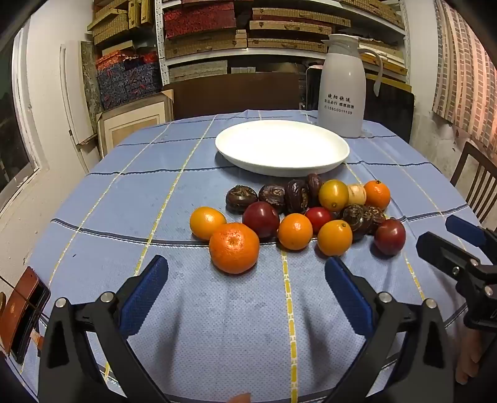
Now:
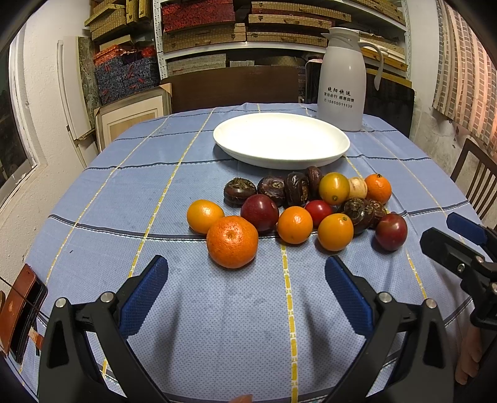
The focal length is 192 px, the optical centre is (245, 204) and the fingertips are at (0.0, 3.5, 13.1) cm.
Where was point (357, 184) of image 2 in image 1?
[357, 190]
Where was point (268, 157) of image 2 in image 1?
[269, 165]
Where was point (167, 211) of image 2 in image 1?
[170, 217]
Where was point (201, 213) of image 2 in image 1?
[204, 219]
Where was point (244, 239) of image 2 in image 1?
[246, 245]
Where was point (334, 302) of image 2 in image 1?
[333, 305]
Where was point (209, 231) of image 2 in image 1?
[211, 238]
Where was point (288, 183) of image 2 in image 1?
[289, 190]
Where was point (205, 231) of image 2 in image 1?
[207, 238]
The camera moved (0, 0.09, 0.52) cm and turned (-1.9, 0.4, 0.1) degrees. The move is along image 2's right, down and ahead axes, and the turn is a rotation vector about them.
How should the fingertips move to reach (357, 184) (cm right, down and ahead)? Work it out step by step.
Same point in image 1: (357, 190)
Lens distortion: too large to triangulate
Estimated depth ≈ 20.1 cm
Right of the camera ≈ 13.5 cm
Down from the camera ≈ -2.4 cm
From the fingertips = (right, down, depth) - fingertips = (13.5, -2.4, 20.1) - (0.0, 3.5, 13.1) = (13.5, -5.9, 7.0) cm
Would the fingertips close on that exact spot? no
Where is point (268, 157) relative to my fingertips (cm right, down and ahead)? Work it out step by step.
Same point in image 1: (269, 165)
Lens distortion: small
Corrected for the turn = (269, 165) rotated by (1.9, -0.4, -0.1) degrees = (268, 158)
Shift in y = 158 - 157 = 1 px, too small to triangulate
Estimated depth ≈ 24.6 cm
Right of the camera ≈ 3.1 cm
Down from the camera ≈ -6.1 cm
From the fingertips = (right, down, depth) - fingertips = (3.1, -6.1, 24.6) - (0.0, 3.5, 13.1) = (3.1, -9.6, 11.5) cm
Would the fingertips close on that exact spot? no
